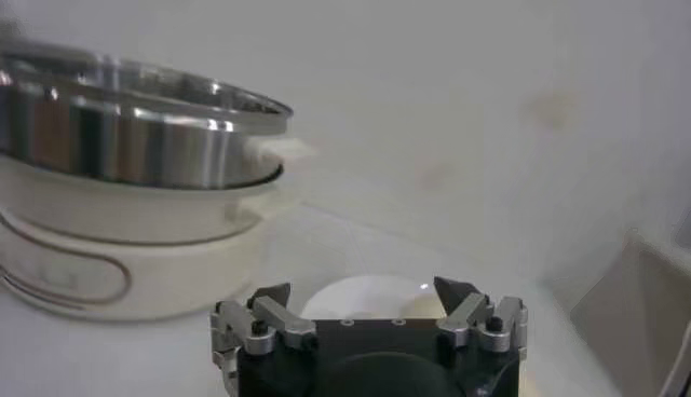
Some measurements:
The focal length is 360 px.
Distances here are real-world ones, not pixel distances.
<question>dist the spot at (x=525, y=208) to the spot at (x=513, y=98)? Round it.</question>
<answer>~21 centimetres</answer>
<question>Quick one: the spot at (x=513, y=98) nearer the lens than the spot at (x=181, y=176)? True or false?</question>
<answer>false</answer>
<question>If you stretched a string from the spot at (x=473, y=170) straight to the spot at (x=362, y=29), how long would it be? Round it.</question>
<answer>~34 centimetres</answer>
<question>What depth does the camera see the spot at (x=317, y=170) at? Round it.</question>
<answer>~75 centimetres</answer>
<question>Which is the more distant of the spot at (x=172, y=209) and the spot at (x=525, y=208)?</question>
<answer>the spot at (x=525, y=208)</answer>
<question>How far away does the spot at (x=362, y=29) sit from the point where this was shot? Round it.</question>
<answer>~67 centimetres</answer>
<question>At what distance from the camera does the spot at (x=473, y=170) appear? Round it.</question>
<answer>~69 centimetres</answer>
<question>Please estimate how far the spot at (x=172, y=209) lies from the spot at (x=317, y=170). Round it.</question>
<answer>~45 centimetres</answer>
